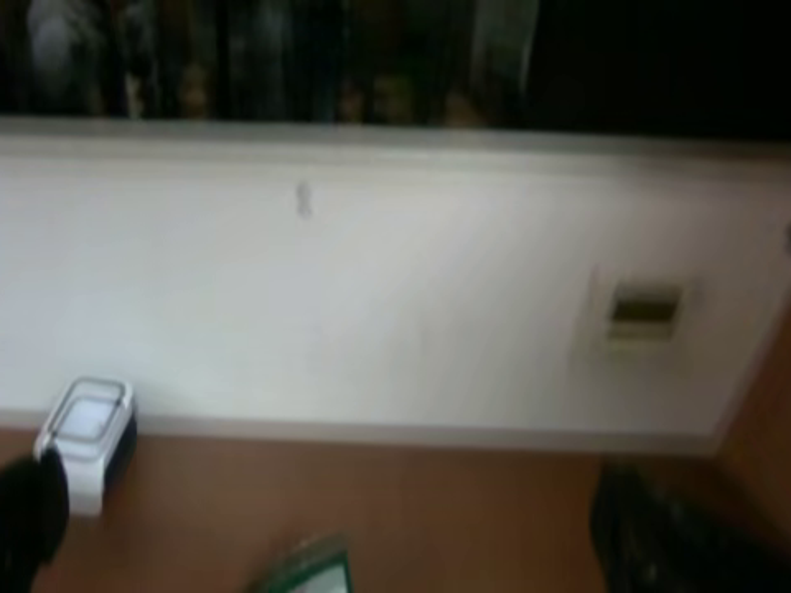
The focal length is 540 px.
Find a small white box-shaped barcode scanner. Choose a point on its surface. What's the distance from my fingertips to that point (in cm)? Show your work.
Where the fingertips would meet: at (315, 490), depth ≈ 9.5 cm
Small white box-shaped barcode scanner: at (93, 427), depth ≈ 63.4 cm
Ahead = object depth − fingertip depth = 63.4 − 9.5 = 53.9 cm
Right of the fingertips ≈ -26.6 cm
Down from the fingertips ≈ 12.4 cm
Distance = √(ahead² + right² + down²) = √(53.9² + (-26.6)² + 12.4²) = 61.4 cm
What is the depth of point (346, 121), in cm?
57.1
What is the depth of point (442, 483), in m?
0.674
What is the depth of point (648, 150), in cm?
55.7
